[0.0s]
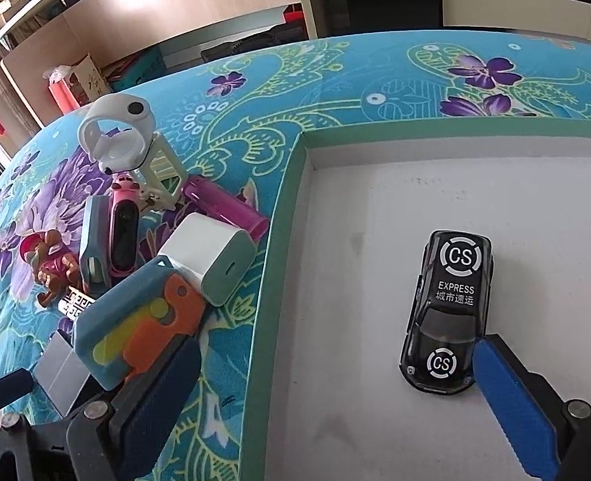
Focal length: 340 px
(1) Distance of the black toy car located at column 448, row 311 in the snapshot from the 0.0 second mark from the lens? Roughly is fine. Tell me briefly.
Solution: Somewhere near 118 mm.
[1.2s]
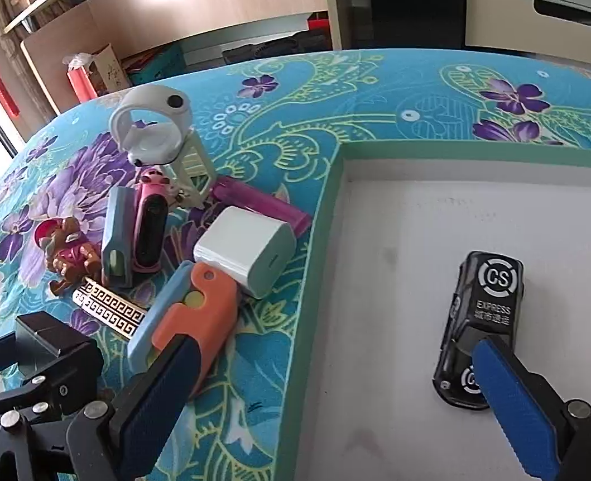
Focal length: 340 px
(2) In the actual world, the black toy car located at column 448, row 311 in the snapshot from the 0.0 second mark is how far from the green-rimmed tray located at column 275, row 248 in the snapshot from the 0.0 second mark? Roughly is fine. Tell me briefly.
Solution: About 83 mm apart.
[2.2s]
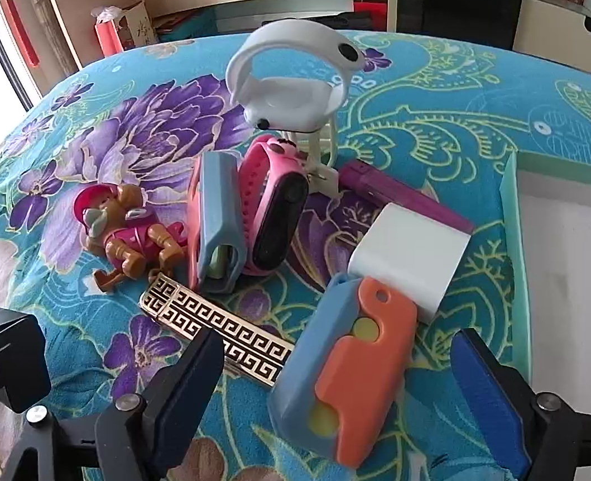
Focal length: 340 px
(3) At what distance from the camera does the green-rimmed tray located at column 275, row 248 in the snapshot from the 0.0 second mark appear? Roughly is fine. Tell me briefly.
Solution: I'd estimate 162 mm.
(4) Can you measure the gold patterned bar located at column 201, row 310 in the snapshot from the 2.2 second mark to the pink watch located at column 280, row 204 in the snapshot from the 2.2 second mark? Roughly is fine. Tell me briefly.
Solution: 57 mm
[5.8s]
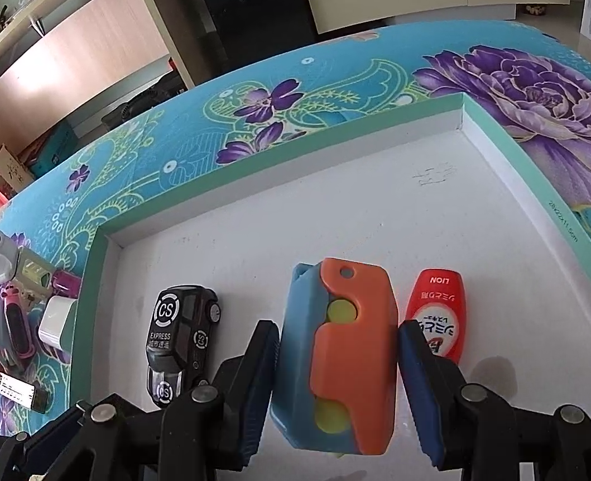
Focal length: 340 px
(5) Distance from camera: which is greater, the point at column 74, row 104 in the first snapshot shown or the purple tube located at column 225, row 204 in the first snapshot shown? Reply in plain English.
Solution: Probably the point at column 74, row 104 in the first snapshot shown.
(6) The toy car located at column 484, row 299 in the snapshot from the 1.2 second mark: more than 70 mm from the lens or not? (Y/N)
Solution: Y
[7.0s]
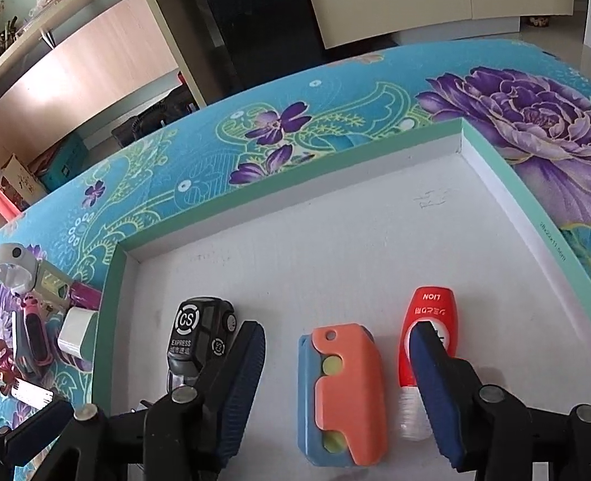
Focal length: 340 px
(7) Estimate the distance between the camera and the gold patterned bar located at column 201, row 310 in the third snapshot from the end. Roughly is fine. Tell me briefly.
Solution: Roughly 144 mm.
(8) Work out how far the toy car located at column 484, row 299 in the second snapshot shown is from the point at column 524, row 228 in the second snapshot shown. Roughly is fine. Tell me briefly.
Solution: Just about 79 mm.
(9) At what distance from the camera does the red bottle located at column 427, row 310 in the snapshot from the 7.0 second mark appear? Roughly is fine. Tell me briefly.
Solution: Around 154 mm.
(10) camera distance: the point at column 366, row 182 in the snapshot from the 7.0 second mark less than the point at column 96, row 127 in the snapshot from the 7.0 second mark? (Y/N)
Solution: Y
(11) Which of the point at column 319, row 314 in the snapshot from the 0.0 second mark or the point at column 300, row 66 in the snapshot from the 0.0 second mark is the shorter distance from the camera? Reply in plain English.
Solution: The point at column 319, row 314 in the snapshot from the 0.0 second mark, by the look of it.
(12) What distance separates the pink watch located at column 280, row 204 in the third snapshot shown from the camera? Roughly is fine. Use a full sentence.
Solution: The camera is 144 mm from the pink watch located at column 280, row 204 in the third snapshot shown.
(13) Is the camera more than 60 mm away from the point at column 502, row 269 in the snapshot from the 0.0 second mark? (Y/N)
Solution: Y
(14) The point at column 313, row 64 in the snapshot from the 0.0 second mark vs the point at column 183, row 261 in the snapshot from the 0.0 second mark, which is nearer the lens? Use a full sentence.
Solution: That would be the point at column 183, row 261 in the snapshot from the 0.0 second mark.
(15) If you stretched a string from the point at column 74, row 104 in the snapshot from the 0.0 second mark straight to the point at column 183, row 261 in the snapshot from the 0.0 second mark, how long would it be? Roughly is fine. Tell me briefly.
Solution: Somewhere around 1421 mm.
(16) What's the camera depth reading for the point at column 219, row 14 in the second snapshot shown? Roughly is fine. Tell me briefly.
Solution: 1216 mm or so.
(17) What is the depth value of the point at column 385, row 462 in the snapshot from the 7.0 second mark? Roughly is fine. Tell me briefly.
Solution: The depth is 136 mm.
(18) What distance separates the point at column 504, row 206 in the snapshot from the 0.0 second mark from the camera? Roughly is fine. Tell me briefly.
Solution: The depth is 166 mm.
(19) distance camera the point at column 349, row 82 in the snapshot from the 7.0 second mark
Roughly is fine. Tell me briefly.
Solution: It's 331 mm away.
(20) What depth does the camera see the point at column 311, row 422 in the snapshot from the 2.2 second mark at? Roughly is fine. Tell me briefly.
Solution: Around 102 mm.
